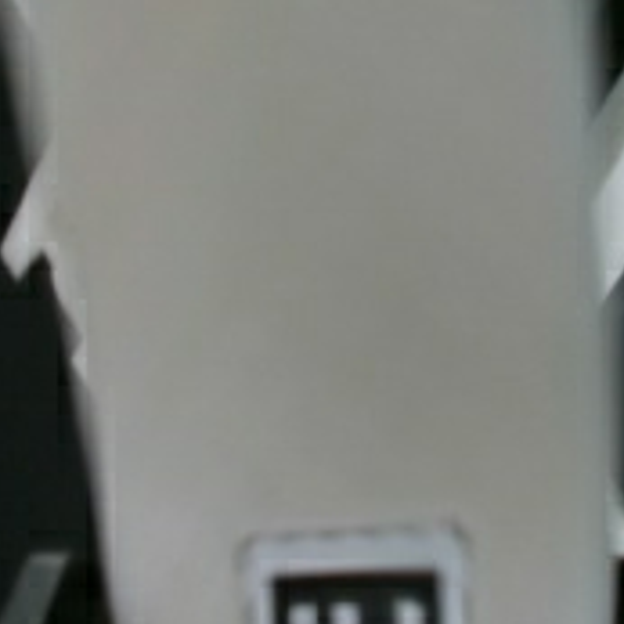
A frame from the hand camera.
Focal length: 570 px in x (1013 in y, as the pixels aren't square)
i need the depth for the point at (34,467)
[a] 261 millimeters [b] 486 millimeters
a
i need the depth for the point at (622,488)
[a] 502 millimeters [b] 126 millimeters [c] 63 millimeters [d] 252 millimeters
d
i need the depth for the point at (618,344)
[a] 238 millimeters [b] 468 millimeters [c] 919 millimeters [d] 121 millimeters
a
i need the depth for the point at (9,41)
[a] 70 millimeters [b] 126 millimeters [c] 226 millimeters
c
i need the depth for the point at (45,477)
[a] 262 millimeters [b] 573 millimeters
a
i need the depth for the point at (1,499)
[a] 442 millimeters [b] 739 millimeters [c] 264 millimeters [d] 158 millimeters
c
